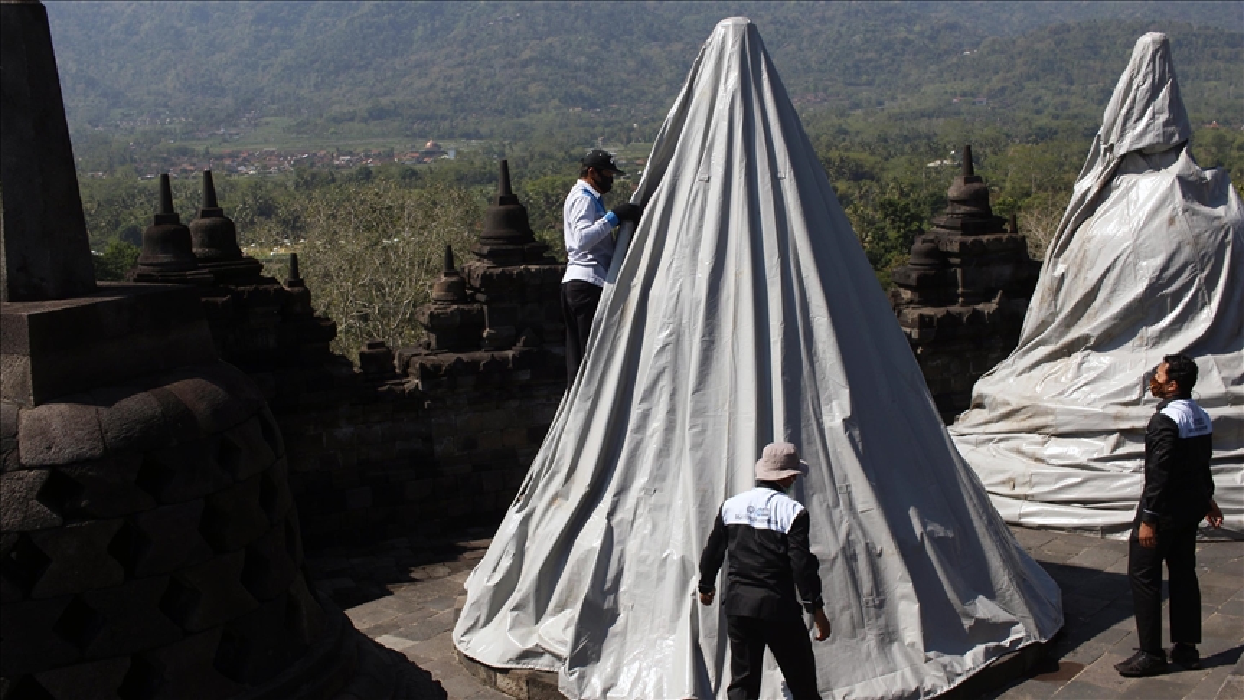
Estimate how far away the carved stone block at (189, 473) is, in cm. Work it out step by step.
Opposite edges: (135, 484), (219, 462)
Physical size: about 20.6 cm
Size in the image = sqrt((219 - 135)^2 + (484 - 462)^2) = 87 px
Focal length: about 1260 px
Depth = focal length * physical size / size in the image = 1260 * 20.6 / 87 = 298.3 cm
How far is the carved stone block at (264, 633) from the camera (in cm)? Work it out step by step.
Opposite edges: (214, 663), (300, 617)
Physical size: about 24.8 cm
Size in the image = sqrt((300 - 214)^2 + (663 - 617)^2) = 98 px
Depth = focal length * physical size / size in the image = 1260 * 24.8 / 98 = 318.9 cm
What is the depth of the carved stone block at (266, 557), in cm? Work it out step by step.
Opposite edges: (270, 529), (269, 600)
Physical size: about 18.3 cm
Size in the image = sqrt((270 - 269)^2 + (600 - 529)^2) = 71 px
Depth = focal length * physical size / size in the image = 1260 * 18.3 / 71 = 324.8 cm
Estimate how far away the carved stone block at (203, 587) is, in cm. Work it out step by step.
Opposite edges: (162, 611), (241, 583)
Physical size: about 20.3 cm
Size in the image = sqrt((241 - 162)^2 + (611 - 583)^2) = 84 px
Depth = focal length * physical size / size in the image = 1260 * 20.3 / 84 = 304.5 cm
